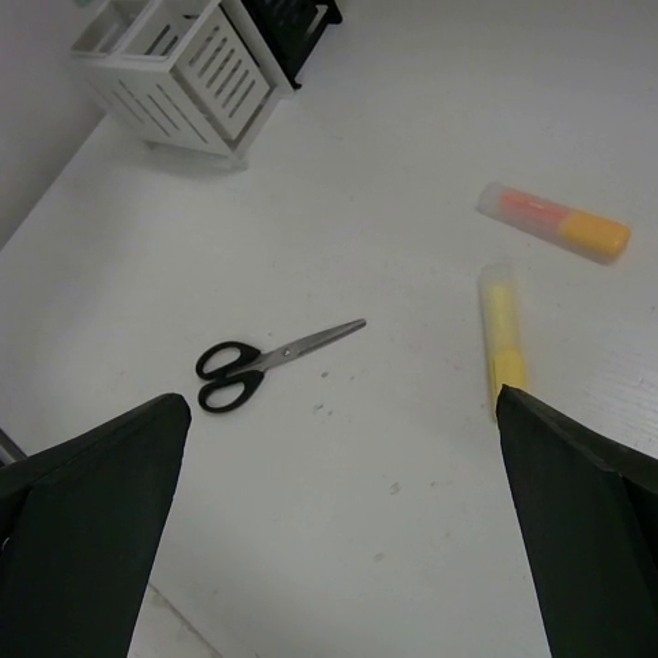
Q1. To get the yellow marker at 496,280 farther from the gripper, should someone slide it right or left in the camera image?
A1. Right.

Q2. A box must be placed so both the scissors and the yellow marker at 496,280 are to its right in the image. Which one should it sit just beside, the scissors or the yellow marker at 496,280?
A2. The scissors.

Q3. Tallying items from right to left across the image, does the orange marker at 596,236 get tallied before the scissors?
A3. Yes.

Q4. Compared with the right side of the image, does the left side show more or less of the orange marker at 596,236?
A4. Less.

Q5. Scanning this photo from top to bottom, which do you reach first, the scissors or the orange marker at 596,236?
A5. The orange marker.

